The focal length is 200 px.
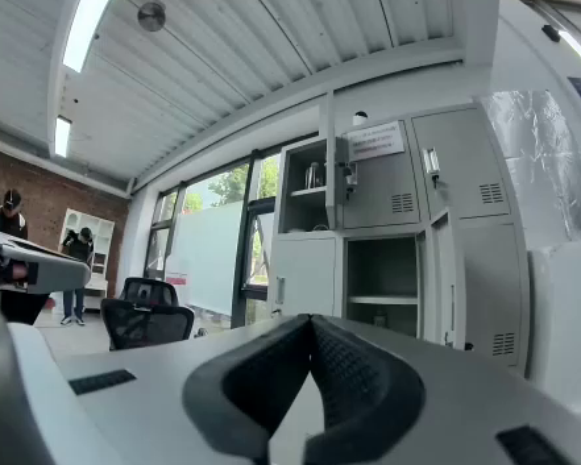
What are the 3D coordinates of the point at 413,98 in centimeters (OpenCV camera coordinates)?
(83.8, -93.8, 105.3)

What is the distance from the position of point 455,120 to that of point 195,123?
2551mm

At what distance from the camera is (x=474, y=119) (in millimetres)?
467

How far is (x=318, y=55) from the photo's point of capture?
1.268 meters

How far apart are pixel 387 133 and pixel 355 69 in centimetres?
106.7

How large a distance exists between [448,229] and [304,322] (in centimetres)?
38.7

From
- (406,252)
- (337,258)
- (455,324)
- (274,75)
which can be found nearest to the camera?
(455,324)

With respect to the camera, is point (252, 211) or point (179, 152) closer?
point (252, 211)

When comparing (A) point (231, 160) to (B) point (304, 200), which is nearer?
(B) point (304, 200)

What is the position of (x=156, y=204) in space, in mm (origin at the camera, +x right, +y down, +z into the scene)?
(-2613, -499, 3521)

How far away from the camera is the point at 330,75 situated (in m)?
1.332

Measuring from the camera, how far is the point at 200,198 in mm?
2775

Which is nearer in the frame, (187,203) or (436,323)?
(436,323)

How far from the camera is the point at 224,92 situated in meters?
1.697

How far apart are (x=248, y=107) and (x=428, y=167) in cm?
190.4

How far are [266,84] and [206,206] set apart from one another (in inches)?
68.00

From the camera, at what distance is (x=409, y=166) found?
588mm

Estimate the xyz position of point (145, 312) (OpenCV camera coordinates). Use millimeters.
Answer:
(-741, 412, 884)

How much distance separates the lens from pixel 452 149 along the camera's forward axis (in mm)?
508

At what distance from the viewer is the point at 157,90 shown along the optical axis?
1585 mm

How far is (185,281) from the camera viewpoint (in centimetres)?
169.8

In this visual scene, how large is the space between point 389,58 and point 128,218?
16.605 feet

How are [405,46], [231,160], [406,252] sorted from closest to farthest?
[406,252] → [405,46] → [231,160]
